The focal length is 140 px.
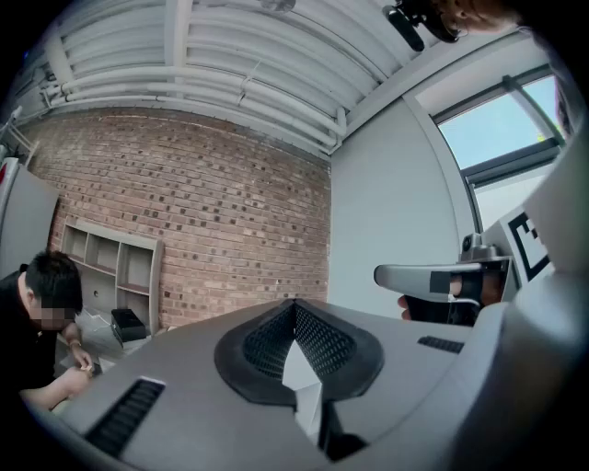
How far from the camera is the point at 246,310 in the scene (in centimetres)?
8.3

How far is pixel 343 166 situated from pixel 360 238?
0.85m

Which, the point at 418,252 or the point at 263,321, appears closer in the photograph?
the point at 263,321

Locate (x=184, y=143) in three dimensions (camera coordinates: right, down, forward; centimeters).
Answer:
(-89.9, -75.1, 85.0)

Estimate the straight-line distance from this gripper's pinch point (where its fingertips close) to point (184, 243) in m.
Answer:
1.01

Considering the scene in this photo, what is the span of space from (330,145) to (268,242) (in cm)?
115.8

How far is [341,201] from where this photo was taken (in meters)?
1.38

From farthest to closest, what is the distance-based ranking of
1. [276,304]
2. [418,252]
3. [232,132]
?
1. [232,132]
2. [418,252]
3. [276,304]

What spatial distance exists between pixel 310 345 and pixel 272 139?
1597 mm

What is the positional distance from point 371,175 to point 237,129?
4.375 ft

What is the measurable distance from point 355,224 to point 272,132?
1.25 metres

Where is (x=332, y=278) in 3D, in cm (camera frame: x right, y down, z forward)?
(37.6, 42.9, 127.8)

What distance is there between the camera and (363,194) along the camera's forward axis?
1185 millimetres

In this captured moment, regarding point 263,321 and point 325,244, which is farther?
point 325,244

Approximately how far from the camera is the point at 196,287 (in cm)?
79.2

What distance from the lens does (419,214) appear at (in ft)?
2.52

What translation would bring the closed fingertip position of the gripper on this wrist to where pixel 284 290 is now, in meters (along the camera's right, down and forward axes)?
(-0.080, 0.409, 0.977)

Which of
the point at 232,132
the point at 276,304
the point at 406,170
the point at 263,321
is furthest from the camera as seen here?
the point at 232,132

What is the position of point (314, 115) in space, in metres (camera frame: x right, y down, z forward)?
(0.178, -1.023, 0.981)

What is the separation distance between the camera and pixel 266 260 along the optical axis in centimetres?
105.6

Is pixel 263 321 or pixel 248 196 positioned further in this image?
pixel 248 196

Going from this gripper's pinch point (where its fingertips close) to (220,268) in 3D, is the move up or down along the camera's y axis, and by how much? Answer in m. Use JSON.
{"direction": "down", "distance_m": 0.186}

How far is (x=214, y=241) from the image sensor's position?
2.949ft

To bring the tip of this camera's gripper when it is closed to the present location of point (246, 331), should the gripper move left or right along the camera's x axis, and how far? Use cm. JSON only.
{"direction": "left", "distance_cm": 3.1}

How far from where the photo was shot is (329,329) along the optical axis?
6.4cm

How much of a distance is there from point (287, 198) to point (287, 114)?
0.78m

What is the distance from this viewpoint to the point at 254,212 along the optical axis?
3.507 ft
